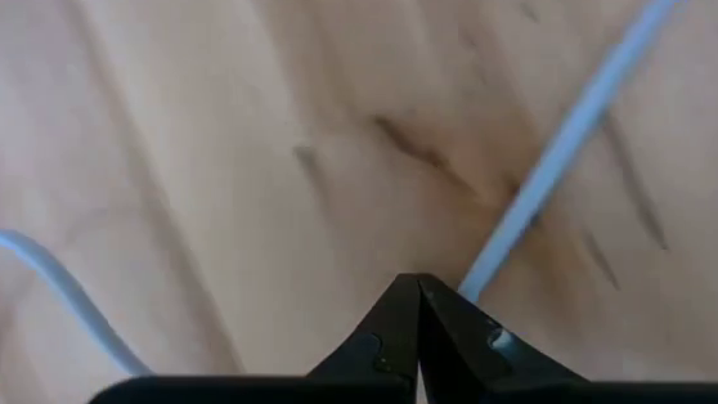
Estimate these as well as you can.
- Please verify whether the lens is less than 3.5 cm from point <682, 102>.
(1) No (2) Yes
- 1
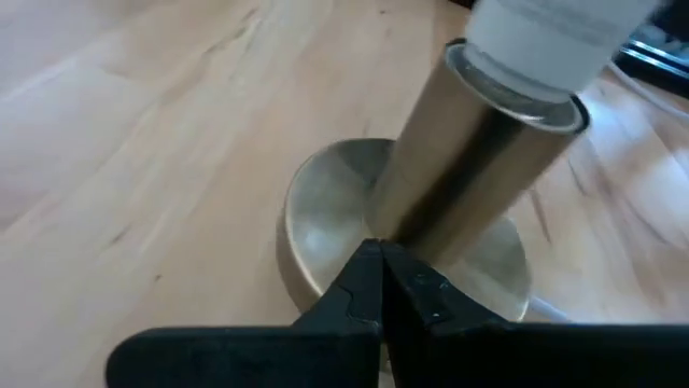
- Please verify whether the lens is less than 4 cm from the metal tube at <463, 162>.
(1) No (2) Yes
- 1
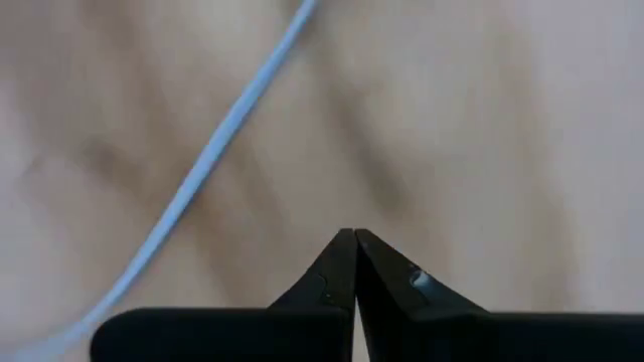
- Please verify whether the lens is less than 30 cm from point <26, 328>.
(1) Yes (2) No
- 1
